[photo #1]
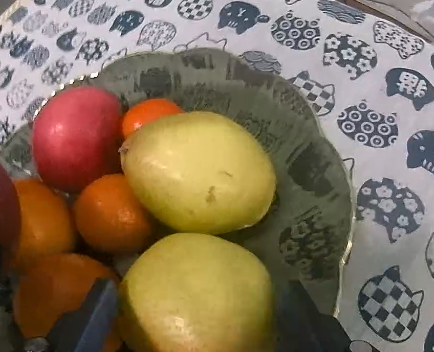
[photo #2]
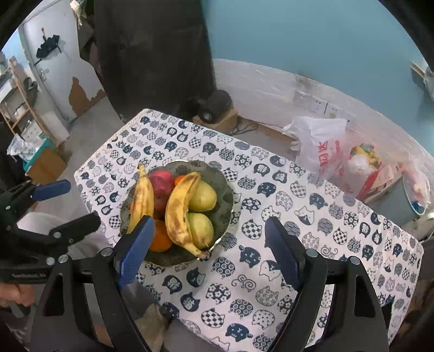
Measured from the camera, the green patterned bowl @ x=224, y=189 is 33.7 centimetres away.
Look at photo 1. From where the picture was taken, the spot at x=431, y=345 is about 12.5 centimetres away.
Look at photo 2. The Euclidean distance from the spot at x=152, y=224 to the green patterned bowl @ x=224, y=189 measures 23.6 centimetres.
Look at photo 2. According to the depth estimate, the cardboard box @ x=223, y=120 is 92.9 centimetres from the camera.
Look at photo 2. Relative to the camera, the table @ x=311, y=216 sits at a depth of 29.8 centimetres.
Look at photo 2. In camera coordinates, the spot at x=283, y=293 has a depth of 22.8 centimetres.
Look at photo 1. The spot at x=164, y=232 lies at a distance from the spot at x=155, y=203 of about 3.6 centimetres.
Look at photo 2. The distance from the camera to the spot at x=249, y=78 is 78.1 centimetres.
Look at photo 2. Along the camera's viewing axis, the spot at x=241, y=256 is 26.9 centimetres out.
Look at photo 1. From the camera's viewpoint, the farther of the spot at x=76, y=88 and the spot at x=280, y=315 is the spot at x=76, y=88.
